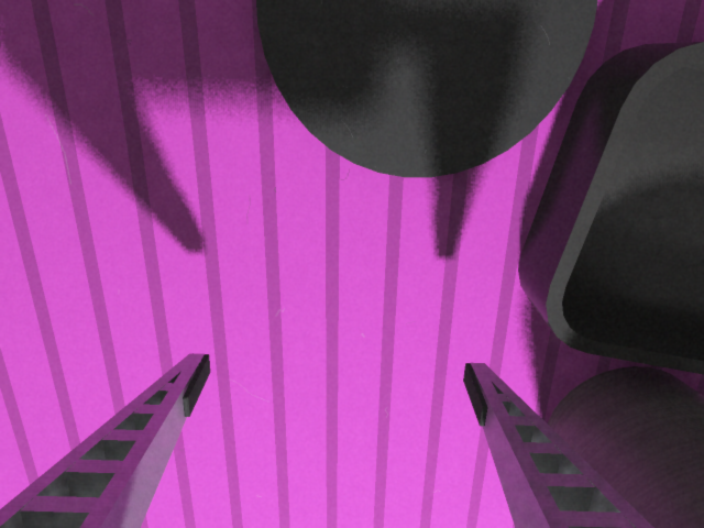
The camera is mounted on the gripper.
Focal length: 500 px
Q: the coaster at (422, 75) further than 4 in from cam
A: yes
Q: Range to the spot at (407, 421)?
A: 7.5 in
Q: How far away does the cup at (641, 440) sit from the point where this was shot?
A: 5.8 in
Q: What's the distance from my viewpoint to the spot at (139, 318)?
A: 6.8 in
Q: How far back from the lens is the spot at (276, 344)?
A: 7.0 in
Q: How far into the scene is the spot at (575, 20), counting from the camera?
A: 5.3 in
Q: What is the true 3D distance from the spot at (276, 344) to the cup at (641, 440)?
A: 4.7 in
